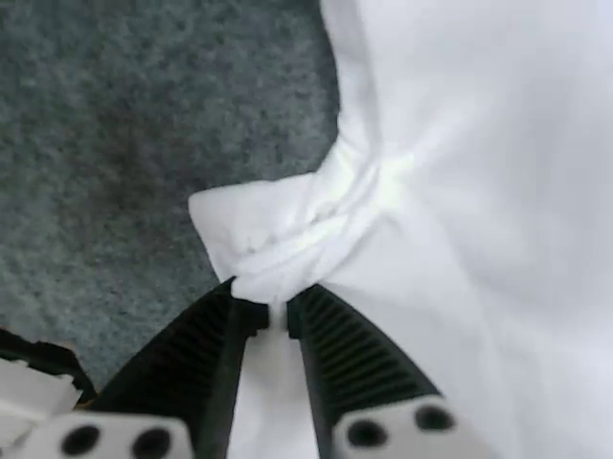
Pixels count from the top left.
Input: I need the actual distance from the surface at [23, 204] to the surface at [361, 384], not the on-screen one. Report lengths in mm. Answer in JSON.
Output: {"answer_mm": 94}
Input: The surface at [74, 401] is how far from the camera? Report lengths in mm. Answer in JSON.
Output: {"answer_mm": 146}
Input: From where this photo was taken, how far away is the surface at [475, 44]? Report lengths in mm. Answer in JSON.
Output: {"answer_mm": 78}
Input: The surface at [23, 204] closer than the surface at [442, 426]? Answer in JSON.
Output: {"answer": false}
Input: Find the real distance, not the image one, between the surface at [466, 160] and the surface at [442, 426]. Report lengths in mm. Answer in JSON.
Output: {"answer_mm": 52}
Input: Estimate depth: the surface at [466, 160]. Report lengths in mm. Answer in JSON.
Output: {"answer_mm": 92}
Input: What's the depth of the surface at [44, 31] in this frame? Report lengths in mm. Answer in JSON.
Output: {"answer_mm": 86}
